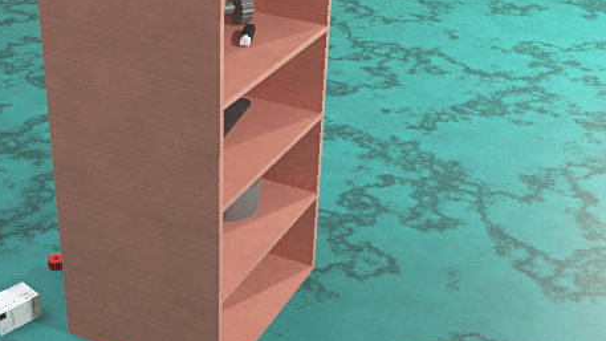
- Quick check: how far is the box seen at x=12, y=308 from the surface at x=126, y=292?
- Just about 194 millimetres.
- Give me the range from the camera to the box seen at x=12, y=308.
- Approximately 1250 millimetres.
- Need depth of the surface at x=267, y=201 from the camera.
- About 1335 millimetres.
